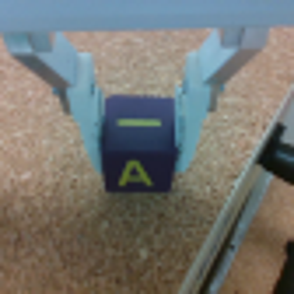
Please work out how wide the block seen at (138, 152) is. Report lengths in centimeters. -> Looks like 3.4 cm.
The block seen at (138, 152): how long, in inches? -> I'd guess 2.0 in.
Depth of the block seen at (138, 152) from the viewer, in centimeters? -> Its depth is about 18.0 cm.
